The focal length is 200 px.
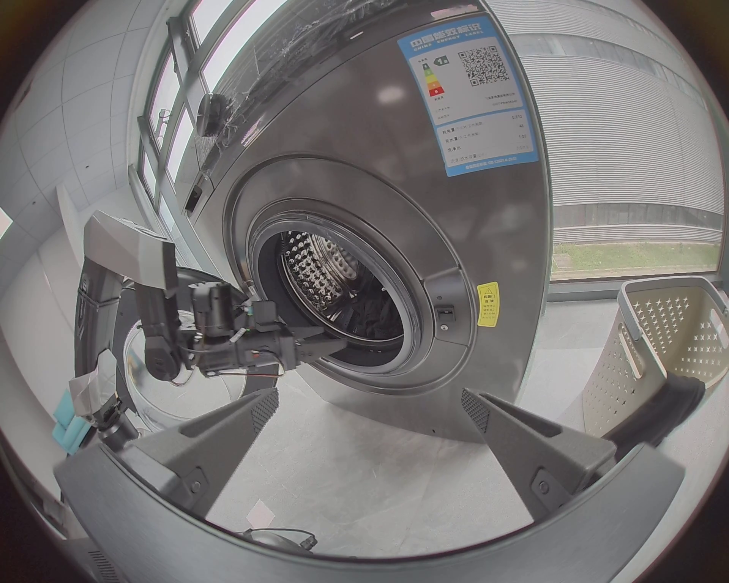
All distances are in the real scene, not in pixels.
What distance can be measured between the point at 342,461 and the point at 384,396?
0.319 m

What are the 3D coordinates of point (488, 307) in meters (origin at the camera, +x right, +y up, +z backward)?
(0.120, -0.016, -0.172)

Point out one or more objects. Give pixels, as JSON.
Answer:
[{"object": "basket", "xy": [669, 334]}]

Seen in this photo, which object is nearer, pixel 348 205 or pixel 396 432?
pixel 348 205

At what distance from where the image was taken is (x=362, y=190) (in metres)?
0.166

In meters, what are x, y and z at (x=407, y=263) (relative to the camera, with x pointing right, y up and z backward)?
(0.044, 0.028, -0.199)

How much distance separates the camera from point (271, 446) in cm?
57.7

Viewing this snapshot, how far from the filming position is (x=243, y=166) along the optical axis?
0.194m

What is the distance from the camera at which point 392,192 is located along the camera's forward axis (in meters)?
0.153

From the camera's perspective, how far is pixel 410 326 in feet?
0.794

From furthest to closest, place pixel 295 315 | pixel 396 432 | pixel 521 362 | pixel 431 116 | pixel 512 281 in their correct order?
pixel 396 432 > pixel 295 315 > pixel 521 362 > pixel 512 281 > pixel 431 116

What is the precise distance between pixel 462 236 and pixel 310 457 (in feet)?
2.433

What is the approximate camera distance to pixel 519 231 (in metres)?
0.123

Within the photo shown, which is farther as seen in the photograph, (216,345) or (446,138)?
(216,345)

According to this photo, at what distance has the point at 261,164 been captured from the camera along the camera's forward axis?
0.186 metres

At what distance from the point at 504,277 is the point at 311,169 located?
205mm

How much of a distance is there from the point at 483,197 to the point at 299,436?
825 mm

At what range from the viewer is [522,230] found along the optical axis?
121 mm
